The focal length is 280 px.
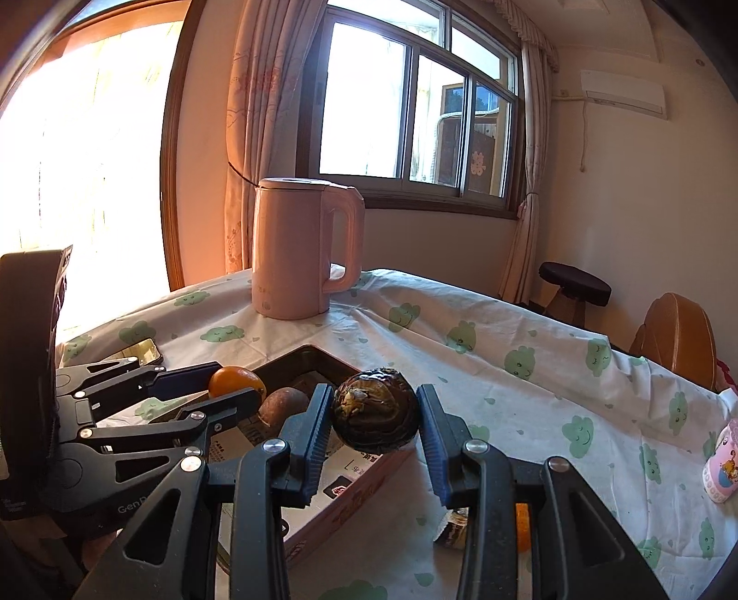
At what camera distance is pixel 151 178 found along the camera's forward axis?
713mm

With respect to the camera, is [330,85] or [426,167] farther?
[426,167]

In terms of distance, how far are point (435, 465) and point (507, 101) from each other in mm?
2521

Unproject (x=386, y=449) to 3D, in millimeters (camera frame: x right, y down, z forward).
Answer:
(5, 51, 102)

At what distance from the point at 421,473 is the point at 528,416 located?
155mm

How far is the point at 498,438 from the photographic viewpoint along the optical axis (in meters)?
0.25

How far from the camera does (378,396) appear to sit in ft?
0.34

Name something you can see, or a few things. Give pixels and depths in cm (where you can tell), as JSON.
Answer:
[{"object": "pink cup", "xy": [722, 466]}, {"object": "brown fruit", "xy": [281, 406], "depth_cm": 21.9}, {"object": "dark wrinkled fruit", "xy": [376, 415], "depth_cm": 10.0}]

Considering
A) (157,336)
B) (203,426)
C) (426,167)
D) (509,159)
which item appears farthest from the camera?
(509,159)

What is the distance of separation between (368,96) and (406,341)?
134.0cm

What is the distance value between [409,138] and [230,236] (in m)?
1.05

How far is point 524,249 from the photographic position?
2.01m

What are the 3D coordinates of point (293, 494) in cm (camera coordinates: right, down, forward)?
(-2.2, 4.8, 6.4)

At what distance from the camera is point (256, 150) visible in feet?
2.61

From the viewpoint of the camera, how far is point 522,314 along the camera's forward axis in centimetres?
38.3

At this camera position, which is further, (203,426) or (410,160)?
(410,160)

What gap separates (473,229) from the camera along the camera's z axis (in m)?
1.77

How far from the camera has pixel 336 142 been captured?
1136 mm
